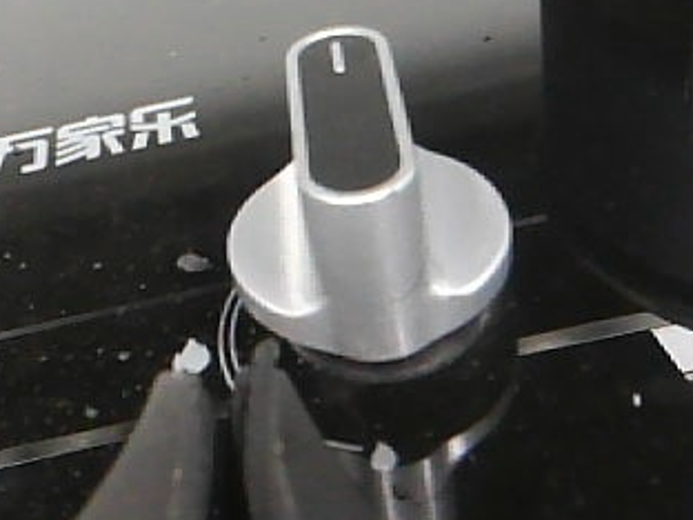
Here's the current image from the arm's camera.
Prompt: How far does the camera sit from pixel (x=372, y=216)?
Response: 0.145 meters

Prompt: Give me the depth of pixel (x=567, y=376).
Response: 0.172 meters

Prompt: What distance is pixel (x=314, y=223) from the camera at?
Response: 0.149 meters

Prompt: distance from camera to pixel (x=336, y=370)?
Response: 0.166 meters

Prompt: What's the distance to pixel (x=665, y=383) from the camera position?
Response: 0.169 meters

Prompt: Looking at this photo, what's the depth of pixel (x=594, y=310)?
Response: 0.181 meters

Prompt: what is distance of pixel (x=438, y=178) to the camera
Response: 0.174 meters

